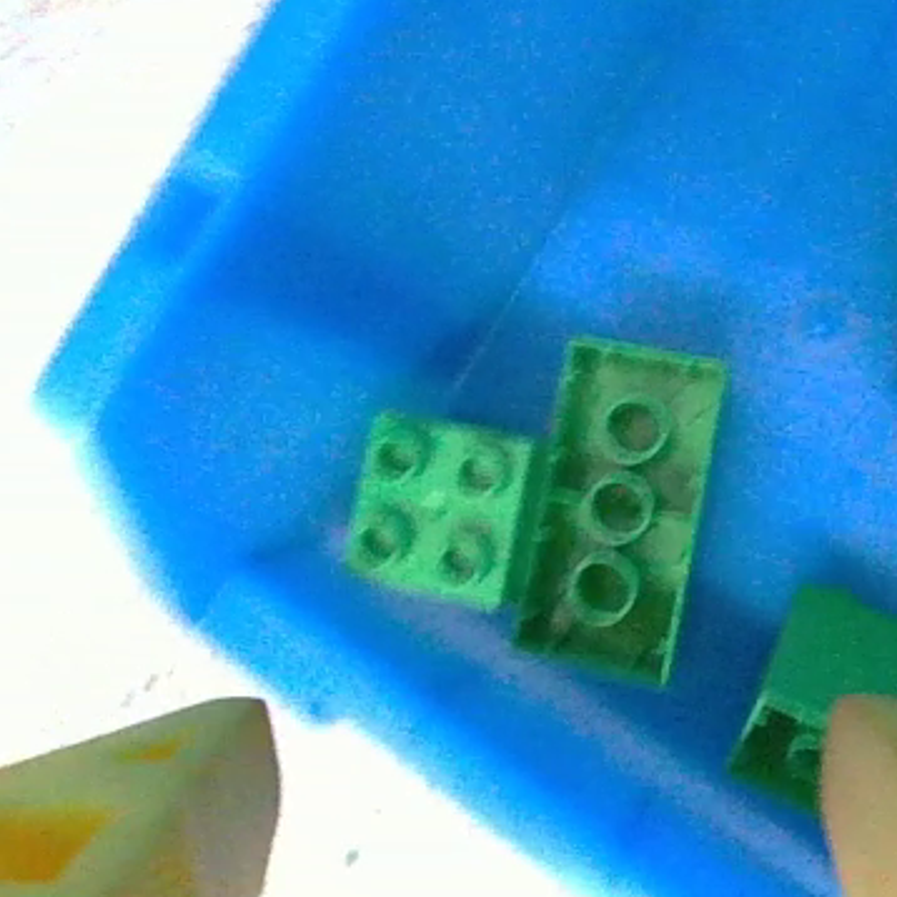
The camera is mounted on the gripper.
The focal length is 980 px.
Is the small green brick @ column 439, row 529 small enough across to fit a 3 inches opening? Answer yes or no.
yes
